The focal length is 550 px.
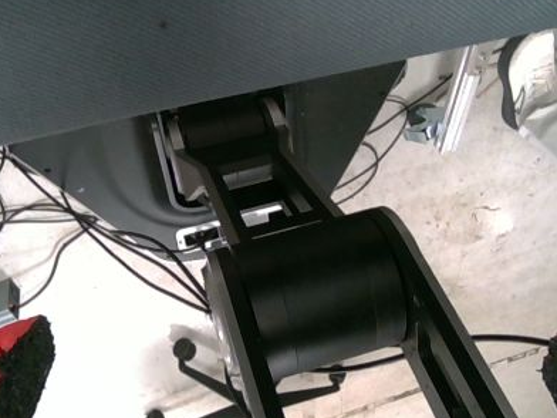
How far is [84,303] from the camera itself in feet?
4.670

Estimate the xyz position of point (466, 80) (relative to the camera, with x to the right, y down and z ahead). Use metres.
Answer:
(0.388, -0.266, 1.166)

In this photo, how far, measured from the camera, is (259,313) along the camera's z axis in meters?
0.428

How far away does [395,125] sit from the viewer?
1356 mm

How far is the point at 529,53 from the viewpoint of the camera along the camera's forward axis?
1233 millimetres

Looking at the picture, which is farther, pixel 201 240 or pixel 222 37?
pixel 201 240

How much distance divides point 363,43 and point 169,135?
0.657 metres

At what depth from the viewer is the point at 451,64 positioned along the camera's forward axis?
1288 mm

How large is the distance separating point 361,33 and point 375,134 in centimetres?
123.7

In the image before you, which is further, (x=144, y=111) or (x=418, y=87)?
(x=418, y=87)

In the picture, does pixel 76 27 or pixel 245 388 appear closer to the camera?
pixel 76 27

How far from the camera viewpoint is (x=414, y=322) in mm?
448

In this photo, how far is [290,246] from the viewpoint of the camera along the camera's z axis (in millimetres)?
462

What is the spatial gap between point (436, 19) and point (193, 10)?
0.216 feet

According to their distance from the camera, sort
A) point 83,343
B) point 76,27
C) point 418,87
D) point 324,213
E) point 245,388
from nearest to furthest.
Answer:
point 76,27 < point 245,388 < point 324,213 < point 418,87 < point 83,343

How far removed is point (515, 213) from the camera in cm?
173.1

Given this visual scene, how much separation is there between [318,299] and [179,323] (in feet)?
4.017

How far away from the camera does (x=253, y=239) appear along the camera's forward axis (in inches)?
18.97

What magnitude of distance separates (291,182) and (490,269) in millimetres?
1449

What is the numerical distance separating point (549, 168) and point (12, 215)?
57.19 inches

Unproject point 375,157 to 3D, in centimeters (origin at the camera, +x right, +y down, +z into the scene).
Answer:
(24.2, -13.0, 140.4)

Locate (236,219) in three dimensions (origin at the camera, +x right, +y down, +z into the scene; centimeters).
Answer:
(-4.4, 1.1, 56.6)

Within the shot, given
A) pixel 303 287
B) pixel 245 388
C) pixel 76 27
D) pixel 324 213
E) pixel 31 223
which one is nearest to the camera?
pixel 76 27
